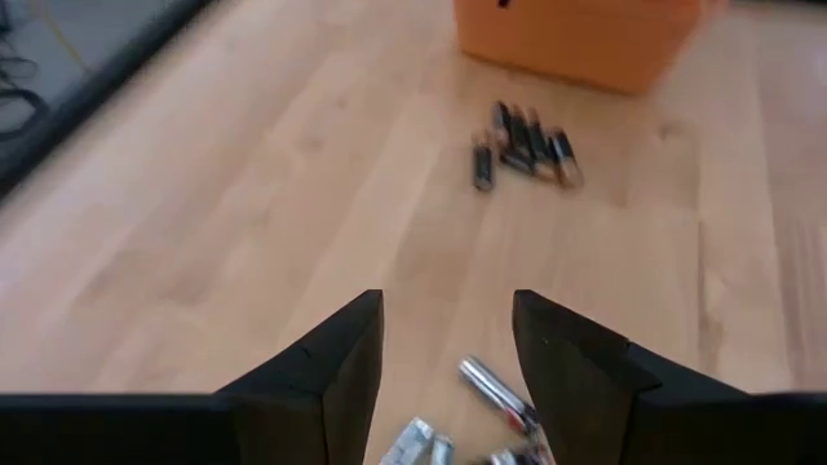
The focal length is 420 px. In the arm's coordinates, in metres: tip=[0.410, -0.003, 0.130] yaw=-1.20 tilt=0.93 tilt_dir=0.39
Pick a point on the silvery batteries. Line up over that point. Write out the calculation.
Silvery batteries: pixel (491, 393)
Going straight down, the gripper lands at: (443, 413)
Error right in the image: about 0.027 m
Error up in the image: about 0.010 m
Image right, in the arm's axes = (cos(yaw), sin(yaw)) = (cos(-1.20), sin(-1.20)) = (0.362, -0.932)
Image up, in the arm's axes = (-sin(yaw), cos(yaw)) = (0.932, 0.362)
Move = error right * image right + error up * image up = 0.027 * (0.362, -0.932) + 0.010 * (0.932, 0.362) = (0.019, -0.022) m
Goal = tip + move = (0.410, -0.003) + (0.019, -0.022) = (0.429, -0.025) m
Distance to move = sqrt(0.019^2 + (-0.022)^2) = 0.029 m
Lined up before the move (within 0.02 m)? 0.029 >= 0.02, so no
